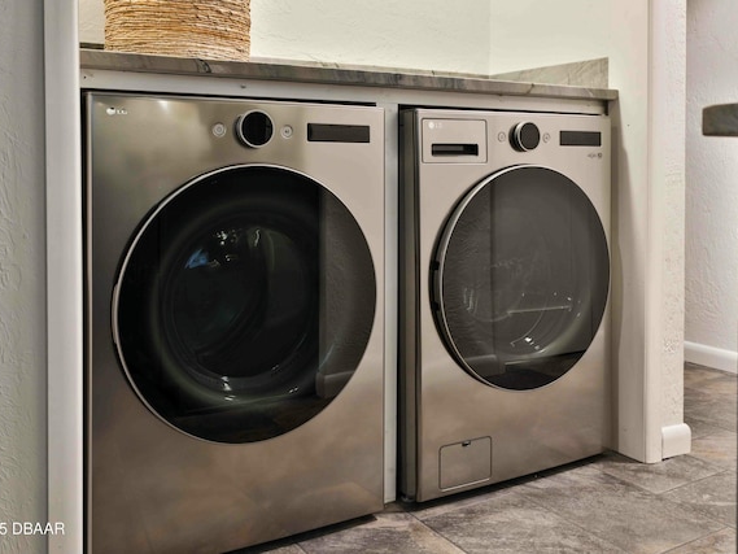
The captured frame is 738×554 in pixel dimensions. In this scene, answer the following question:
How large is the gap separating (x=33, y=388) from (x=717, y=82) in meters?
2.82

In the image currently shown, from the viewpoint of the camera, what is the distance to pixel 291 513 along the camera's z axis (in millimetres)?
1669

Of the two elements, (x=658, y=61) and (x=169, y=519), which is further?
(x=658, y=61)

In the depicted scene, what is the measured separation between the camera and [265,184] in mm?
1563

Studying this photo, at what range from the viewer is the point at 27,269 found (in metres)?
1.21

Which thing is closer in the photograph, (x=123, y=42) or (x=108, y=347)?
(x=108, y=347)

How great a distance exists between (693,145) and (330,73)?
2063mm

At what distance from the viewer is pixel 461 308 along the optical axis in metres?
1.82

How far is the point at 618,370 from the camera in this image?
7.10ft

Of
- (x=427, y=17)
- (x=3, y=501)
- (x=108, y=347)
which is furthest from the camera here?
(x=427, y=17)

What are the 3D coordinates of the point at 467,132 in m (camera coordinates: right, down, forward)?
(0.22, -0.33, 1.84)

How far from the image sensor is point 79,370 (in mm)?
1262

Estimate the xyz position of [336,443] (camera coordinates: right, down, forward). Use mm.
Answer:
(-68, 350, 1709)

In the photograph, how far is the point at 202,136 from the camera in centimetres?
151

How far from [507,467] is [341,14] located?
1.47m

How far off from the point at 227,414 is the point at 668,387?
123cm

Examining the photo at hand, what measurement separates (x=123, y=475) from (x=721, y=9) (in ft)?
9.09

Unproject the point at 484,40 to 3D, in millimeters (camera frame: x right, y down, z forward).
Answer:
(402, -822, 2816)

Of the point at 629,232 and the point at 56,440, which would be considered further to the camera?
the point at 629,232

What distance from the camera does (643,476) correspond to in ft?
6.64

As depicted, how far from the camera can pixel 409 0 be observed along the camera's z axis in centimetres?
266

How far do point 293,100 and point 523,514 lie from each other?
1.03 meters

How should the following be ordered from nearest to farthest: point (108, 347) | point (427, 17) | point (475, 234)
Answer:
point (108, 347) < point (475, 234) < point (427, 17)
